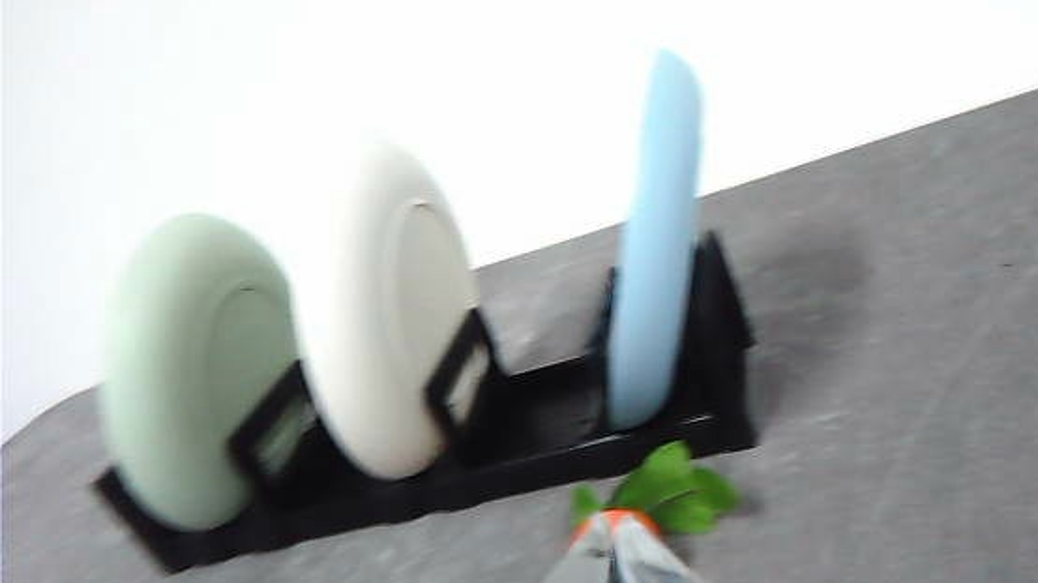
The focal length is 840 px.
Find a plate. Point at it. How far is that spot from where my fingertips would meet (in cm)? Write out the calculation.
Where the fingertips would meet: at (613, 544), depth ≈ 13.4 cm
Plate: at (201, 342), depth ≈ 47.2 cm
Forward = object depth − fingertip depth = 47.2 − 13.4 = 33.8 cm
Right of the fingertips ≈ -23.0 cm
Down from the fingertips ≈ -4.8 cm
Straight-line distance = √(forward² + right² + down²) = √(33.8² + (-23.0)² + (-4.8)²) = 41.2 cm
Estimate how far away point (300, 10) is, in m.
0.740
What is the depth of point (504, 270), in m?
0.814
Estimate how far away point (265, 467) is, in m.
0.523
